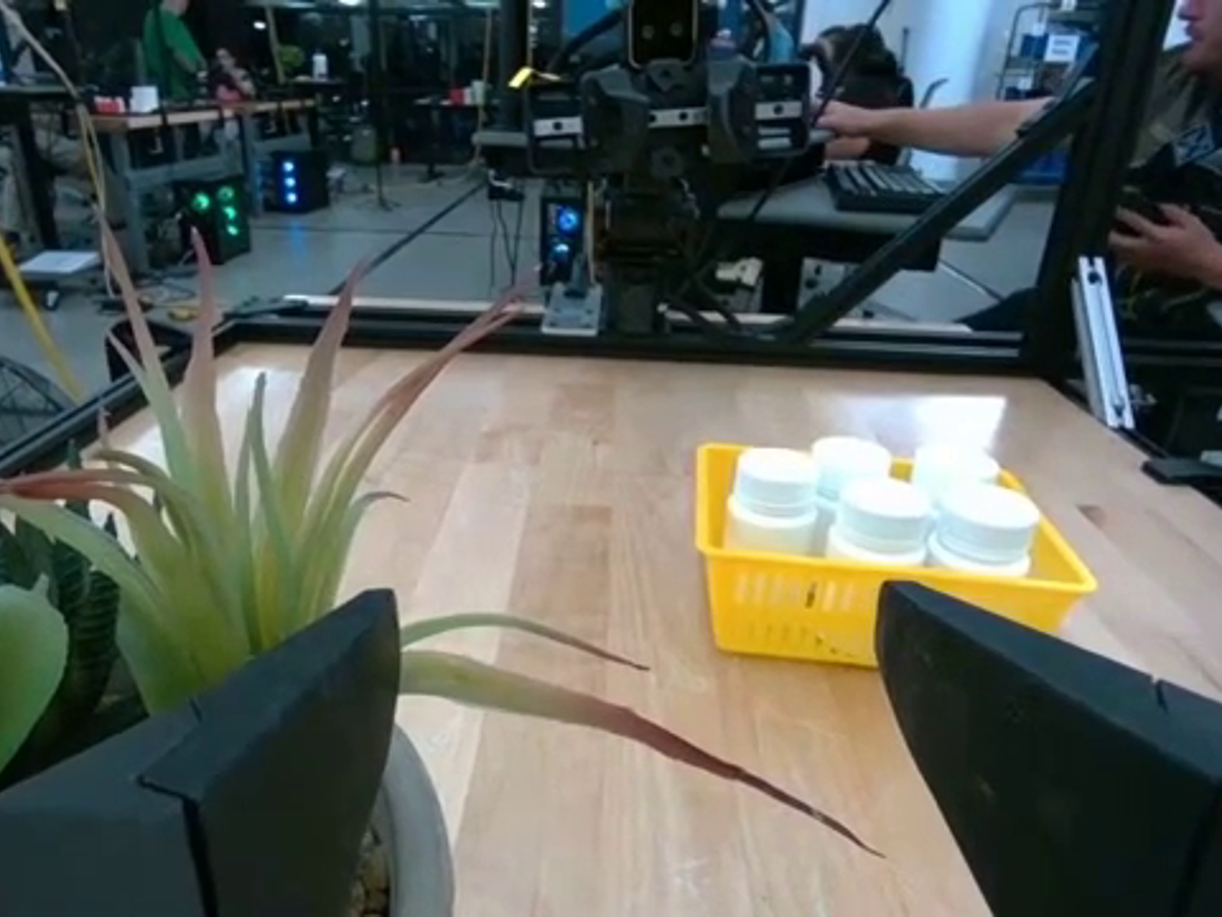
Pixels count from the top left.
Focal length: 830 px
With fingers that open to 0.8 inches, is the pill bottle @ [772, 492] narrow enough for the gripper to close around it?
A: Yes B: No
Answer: B
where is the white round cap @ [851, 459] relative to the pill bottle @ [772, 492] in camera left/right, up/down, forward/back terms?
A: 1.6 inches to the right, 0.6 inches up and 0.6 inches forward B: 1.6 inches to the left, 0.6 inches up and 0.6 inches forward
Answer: A
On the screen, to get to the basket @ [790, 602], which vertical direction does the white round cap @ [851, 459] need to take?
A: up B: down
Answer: B
